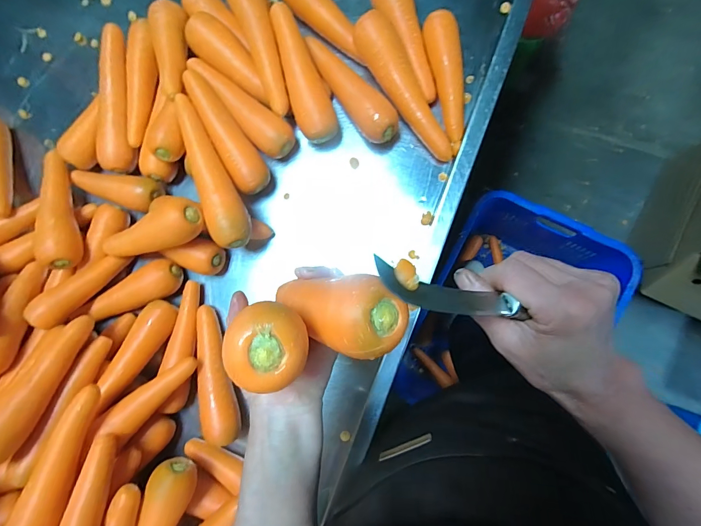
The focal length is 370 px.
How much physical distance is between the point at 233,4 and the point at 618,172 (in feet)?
4.138

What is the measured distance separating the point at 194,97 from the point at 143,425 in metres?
0.444

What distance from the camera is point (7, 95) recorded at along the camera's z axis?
661 mm

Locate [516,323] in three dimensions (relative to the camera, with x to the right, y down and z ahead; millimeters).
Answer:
(110, 41, 242)

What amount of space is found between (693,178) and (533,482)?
43.39 inches

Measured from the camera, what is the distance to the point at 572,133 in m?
1.233

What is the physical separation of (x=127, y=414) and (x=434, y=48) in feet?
2.020

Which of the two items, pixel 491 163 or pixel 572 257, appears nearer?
pixel 572 257

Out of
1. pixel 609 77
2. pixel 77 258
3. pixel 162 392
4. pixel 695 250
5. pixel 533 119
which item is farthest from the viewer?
pixel 609 77

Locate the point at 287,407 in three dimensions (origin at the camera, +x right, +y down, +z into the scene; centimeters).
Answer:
(-4.7, 10.9, 27.0)

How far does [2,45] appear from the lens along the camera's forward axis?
2.233 ft

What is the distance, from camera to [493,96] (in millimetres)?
476

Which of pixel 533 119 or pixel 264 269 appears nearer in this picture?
pixel 264 269

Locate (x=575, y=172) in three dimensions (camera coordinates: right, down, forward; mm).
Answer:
(753, -299, 1244)

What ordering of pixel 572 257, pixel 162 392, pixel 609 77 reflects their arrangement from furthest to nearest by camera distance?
pixel 609 77
pixel 572 257
pixel 162 392

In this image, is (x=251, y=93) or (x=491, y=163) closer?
(x=251, y=93)

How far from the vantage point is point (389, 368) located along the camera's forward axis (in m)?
0.443

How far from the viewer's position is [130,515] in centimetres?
40.6

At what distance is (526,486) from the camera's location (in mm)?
322

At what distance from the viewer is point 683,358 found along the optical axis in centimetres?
109.1

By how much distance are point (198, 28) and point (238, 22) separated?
5.6cm

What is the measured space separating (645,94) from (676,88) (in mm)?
87

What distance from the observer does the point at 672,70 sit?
4.327 ft
